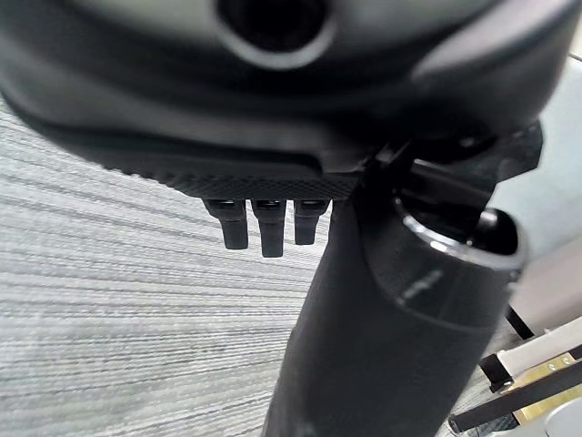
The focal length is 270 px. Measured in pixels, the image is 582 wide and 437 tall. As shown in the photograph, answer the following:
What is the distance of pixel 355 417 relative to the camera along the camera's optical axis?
0.08 metres

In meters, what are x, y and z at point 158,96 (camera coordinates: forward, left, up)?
(0.048, 0.025, 0.023)

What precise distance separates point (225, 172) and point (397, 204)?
0.04 m

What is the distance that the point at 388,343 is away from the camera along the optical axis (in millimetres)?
69

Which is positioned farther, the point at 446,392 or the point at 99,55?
the point at 446,392

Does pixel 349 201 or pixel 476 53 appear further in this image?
pixel 349 201

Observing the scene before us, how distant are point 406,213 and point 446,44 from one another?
0.03 m

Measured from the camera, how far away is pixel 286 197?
0.280ft

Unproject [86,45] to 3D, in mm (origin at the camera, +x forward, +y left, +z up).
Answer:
(41, 33, 28)

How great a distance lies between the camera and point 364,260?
0.07m

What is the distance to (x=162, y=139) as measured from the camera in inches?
2.19

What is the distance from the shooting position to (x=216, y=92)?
0.158ft

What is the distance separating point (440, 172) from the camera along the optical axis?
0.06 meters

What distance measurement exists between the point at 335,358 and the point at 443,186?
5.3 cm

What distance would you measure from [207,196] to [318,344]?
0.06 m

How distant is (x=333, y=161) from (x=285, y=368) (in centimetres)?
7.3

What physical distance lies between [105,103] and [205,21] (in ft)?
0.08

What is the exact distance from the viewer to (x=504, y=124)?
58 millimetres

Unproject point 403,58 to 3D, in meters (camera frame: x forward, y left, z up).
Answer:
(0.046, -0.017, 0.028)

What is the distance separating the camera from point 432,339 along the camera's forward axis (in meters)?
0.07

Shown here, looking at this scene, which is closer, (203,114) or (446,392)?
(203,114)
